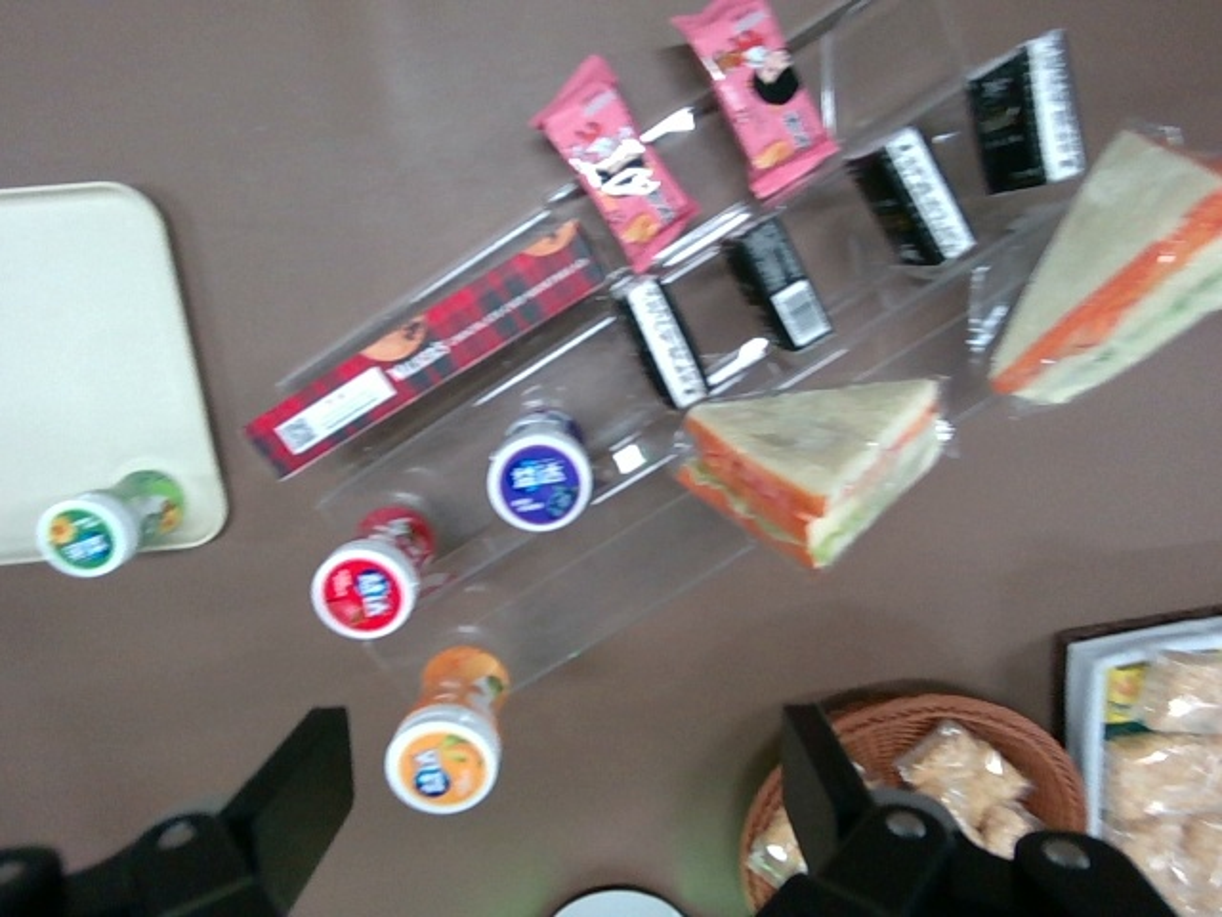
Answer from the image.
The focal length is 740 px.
Would you mind estimating how wide the sandwich at (804, 467) is (centimeters)?
~13.4 centimeters
What distance is there between the sandwich at (804, 467) and the wicker basket at (881, 730) (centimeters)?
~38.0 centimeters
What is the distance between the camera and the wicker basket (centimeters)?
~60.8 centimeters
I'd like the distance from the camera to the sandwich at (804, 467). Measure in centimeters.
~33.0 centimeters
